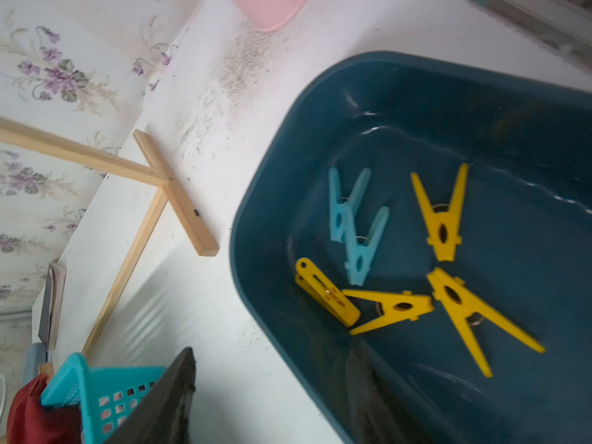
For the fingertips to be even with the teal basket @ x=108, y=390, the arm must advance 81 mm.
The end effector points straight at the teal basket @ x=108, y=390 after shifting 154 mm to the left and 154 mm down.
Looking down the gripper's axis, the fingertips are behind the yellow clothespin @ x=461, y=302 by 47 mm.
